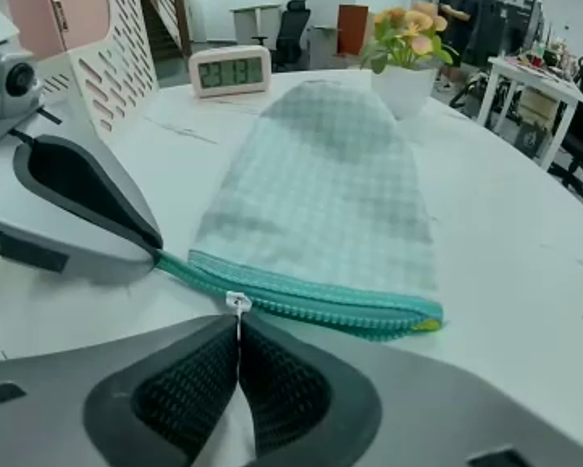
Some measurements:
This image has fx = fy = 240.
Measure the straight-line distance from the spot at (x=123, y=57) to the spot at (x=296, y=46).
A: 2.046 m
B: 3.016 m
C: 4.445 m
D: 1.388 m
B
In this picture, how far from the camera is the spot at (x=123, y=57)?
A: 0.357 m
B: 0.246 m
B
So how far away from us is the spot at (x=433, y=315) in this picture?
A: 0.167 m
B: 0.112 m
B
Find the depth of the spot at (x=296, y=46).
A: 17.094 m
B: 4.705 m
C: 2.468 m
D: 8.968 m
C
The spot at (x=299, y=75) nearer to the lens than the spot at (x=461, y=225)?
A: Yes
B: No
B
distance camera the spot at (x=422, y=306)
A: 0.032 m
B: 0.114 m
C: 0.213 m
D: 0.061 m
B
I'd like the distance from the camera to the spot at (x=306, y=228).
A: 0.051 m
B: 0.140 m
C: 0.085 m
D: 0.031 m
B
